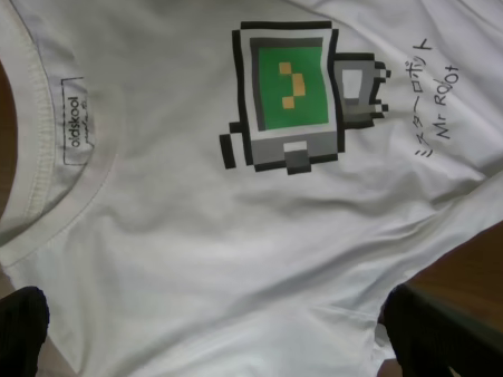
1. Looking at this frame, how far are the fingertips from the white T-shirt seen at x=322, y=124?
22.2 cm
